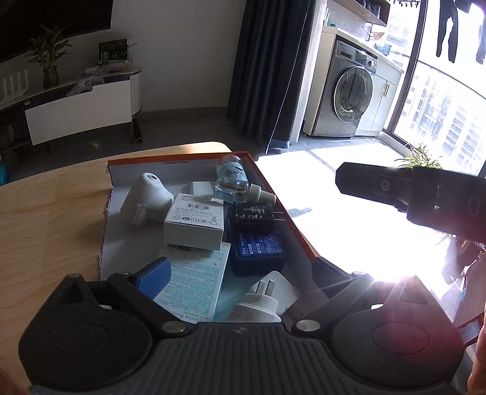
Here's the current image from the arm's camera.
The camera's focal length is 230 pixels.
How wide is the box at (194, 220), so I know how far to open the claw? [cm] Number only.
5.7
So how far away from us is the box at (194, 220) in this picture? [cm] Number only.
21.7
